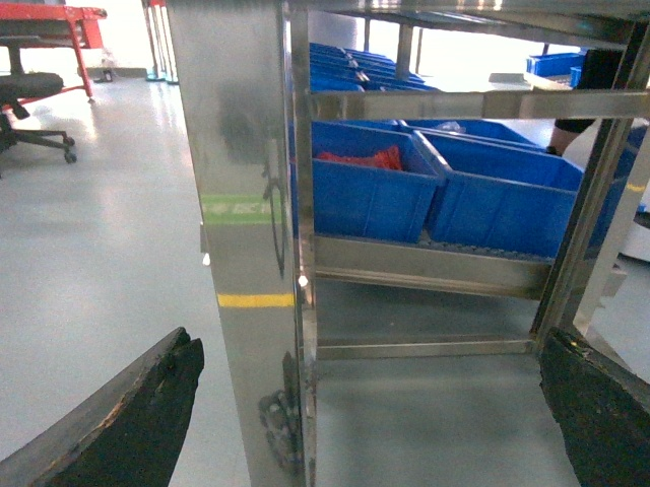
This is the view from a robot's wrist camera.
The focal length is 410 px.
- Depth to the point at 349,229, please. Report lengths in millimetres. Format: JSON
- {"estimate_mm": 918}
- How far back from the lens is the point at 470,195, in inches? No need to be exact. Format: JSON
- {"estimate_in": 35}
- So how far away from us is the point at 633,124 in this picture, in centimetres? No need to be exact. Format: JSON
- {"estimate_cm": 70}
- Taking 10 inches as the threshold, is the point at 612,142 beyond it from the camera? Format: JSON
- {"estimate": true}
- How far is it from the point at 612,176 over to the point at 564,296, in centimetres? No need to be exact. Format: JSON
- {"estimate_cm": 27}
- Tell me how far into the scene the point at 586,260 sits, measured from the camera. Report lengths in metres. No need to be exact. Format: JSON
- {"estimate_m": 0.80}
